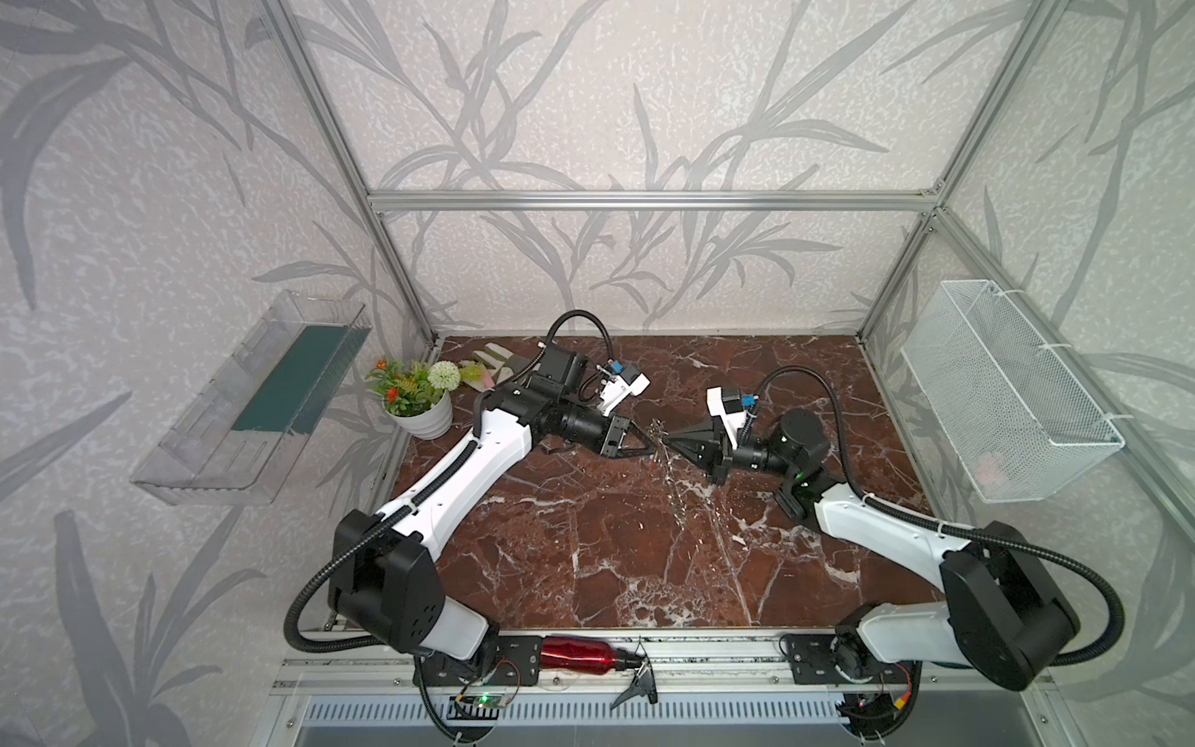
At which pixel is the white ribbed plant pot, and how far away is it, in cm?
(430, 424), 97.4 cm
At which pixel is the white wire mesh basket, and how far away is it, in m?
(996, 424), 0.814 m
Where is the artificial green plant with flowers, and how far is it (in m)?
(410, 388), 0.884 m
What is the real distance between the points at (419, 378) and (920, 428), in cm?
113.2
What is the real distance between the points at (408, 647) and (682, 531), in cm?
55.3
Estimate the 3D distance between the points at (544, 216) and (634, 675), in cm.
90.1
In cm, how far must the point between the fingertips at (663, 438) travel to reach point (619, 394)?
9.6
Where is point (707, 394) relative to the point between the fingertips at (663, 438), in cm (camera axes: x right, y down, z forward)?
6.0, -7.0, -5.7
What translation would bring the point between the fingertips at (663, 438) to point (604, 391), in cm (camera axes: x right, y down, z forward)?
-9.1, -7.3, -1.0
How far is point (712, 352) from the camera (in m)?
1.206
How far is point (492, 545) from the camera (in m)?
0.880
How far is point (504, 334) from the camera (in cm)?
125.9
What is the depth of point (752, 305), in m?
1.227
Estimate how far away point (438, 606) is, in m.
0.472
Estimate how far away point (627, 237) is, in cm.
106.4
